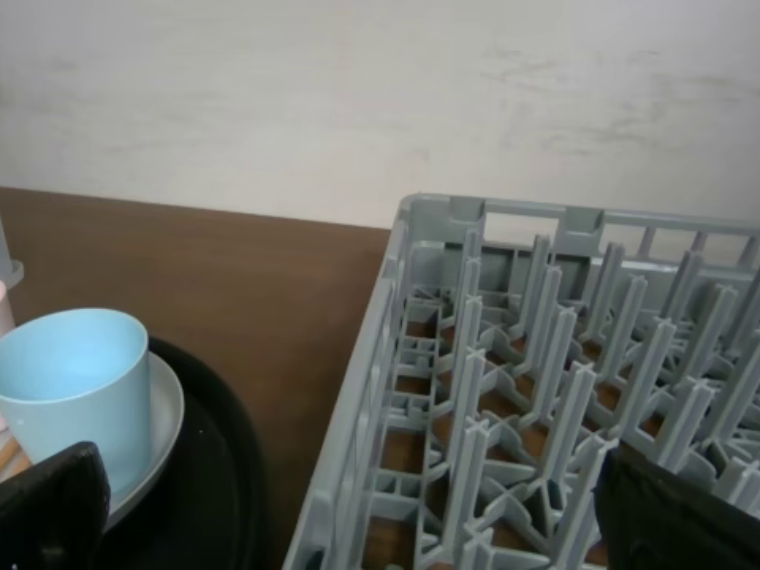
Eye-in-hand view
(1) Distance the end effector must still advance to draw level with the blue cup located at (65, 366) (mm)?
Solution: The blue cup located at (65, 366) is 170 millimetres ahead.
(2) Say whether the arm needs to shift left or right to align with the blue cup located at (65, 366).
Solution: Left, as far as I can tell.
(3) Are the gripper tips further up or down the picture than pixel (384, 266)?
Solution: In the picture, the gripper tips appear further down.
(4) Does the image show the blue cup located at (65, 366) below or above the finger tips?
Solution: The blue cup located at (65, 366) appears above the finger tips in the image.
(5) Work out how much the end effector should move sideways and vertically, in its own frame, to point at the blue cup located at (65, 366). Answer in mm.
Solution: The alignment correction needed for the blue cup located at (65, 366) in the gripper frame is 161 millimetres to the left and 91 millimetres down.
